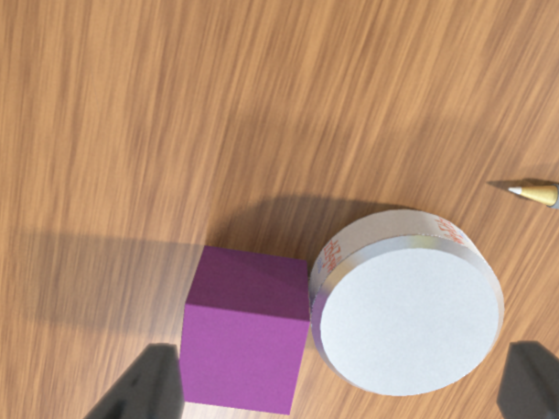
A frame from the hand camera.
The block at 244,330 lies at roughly 8.0in from the camera.
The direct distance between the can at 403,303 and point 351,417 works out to 4.2in.
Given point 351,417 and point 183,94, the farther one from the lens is point 351,417.
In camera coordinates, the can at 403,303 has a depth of 8.4in.
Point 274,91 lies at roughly 8.5in from the camera.
